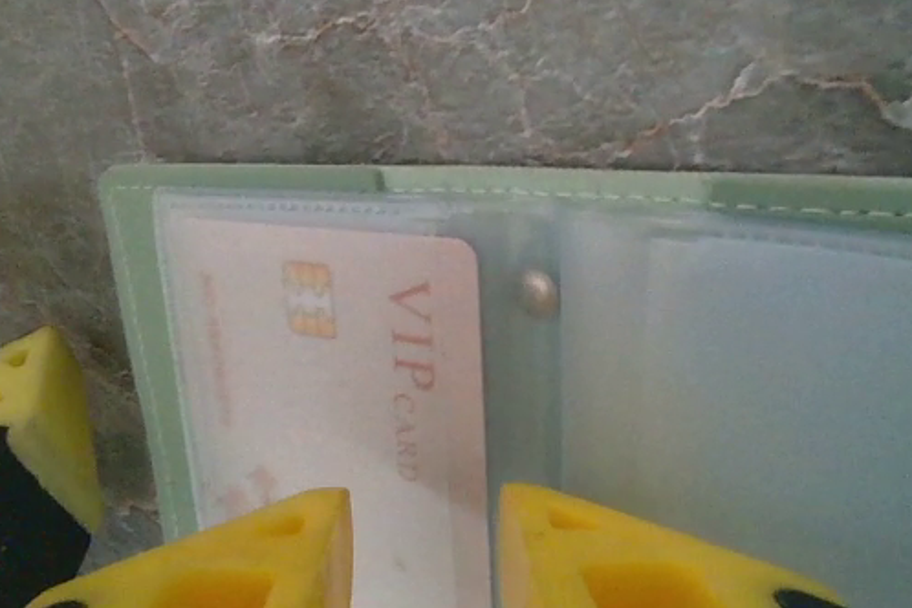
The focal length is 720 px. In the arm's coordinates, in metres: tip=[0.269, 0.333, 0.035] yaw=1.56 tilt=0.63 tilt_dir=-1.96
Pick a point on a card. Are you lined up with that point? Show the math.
Card: pixel (358, 345)
Going straight down, the gripper lands at: (466, 477)
Gap right in the image ~ -0.017 m
Gap up in the image ~ 0.017 m
Image right, in the arm's axes = (cos(yaw), sin(yaw)) = (cos(1.56), sin(1.56)) = (0.011, 1.000)
Image up, in the arm's axes = (-sin(yaw), cos(yaw)) = (-1.000, 0.011)
Move = gap right * image right + gap up * image up = -0.017 * (0.011, 1.000) + 0.017 * (-1.000, 0.011) = (-0.017, -0.017) m
Target = tip + move = (0.269, 0.333) + (-0.017, -0.017) = (0.252, 0.316) m
Distance to move = sqrt((-0.017)**2 + (-0.017)**2) = 0.024 m
Lined up (within 0.02 m)? 0.024 >= 0.02, so no
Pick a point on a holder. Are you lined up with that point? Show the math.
Holder: pixel (132, 310)
Going straight down, the gripper lands at: (466, 477)
Gap right in the image ~ -0.078 m
Gap up in the image ~ 0.011 m
Image right, in the arm's axes = (cos(yaw), sin(yaw)) = (cos(1.56), sin(1.56)) = (0.011, 1.000)
Image up, in the arm's axes = (-sin(yaw), cos(yaw)) = (-1.000, 0.011)
Move = gap right * image right + gap up * image up = -0.078 * (0.011, 1.000) + 0.011 * (-1.000, 0.011) = (-0.012, -0.078) m
Target = tip + move = (0.269, 0.333) + (-0.012, -0.078) = (0.257, 0.255) m
Distance to move = sqrt((-0.012)**2 + (-0.078)**2) = 0.079 m
Lined up (within 0.02 m)? 0.079 >= 0.02, so no
